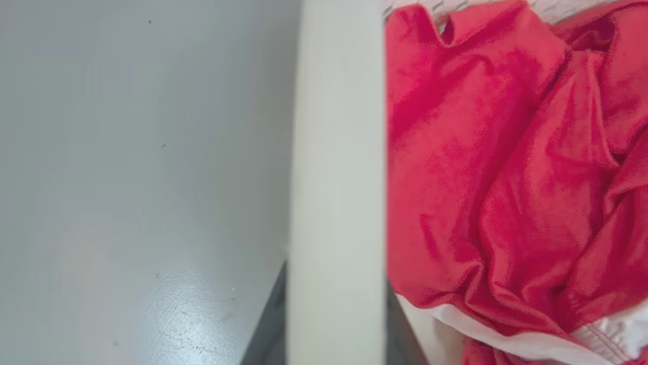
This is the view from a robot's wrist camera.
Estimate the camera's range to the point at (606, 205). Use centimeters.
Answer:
19.5 cm.
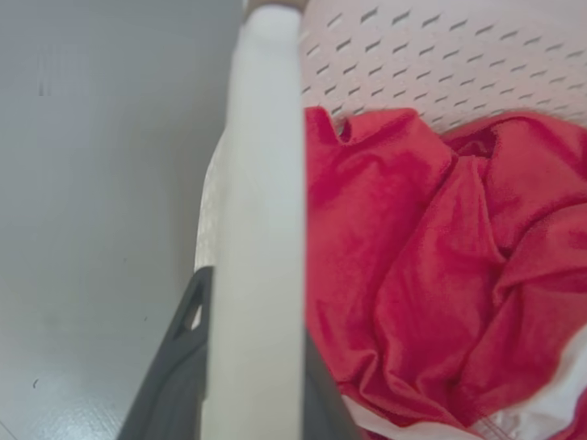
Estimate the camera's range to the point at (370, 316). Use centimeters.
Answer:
20.3 cm.
